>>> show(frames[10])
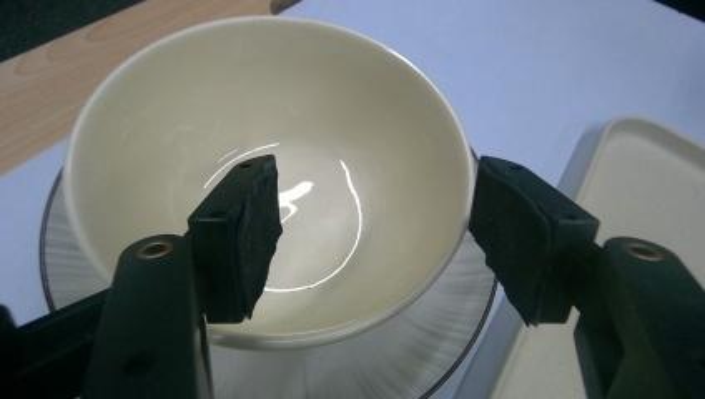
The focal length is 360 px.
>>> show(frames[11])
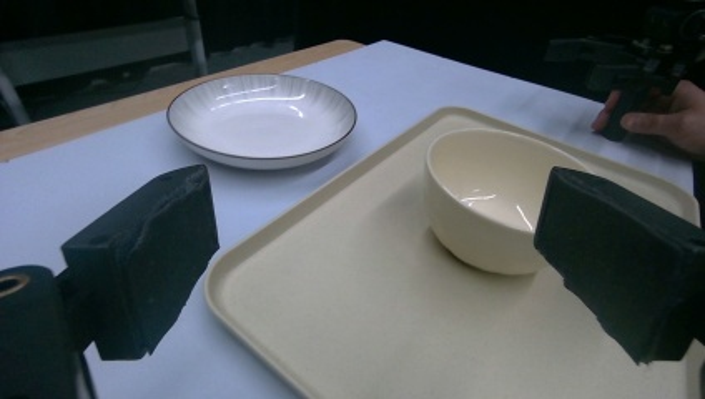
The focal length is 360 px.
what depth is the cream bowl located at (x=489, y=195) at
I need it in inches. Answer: 12.2
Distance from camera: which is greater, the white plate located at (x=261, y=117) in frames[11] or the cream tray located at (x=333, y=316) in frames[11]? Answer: white plate
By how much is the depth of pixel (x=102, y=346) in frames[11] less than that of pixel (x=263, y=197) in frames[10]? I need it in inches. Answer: 1.2
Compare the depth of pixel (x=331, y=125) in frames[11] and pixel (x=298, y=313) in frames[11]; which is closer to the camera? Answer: pixel (x=298, y=313) in frames[11]
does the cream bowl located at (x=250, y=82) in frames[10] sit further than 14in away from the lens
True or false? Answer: False.
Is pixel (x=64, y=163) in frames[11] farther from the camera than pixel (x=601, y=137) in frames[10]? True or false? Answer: True.
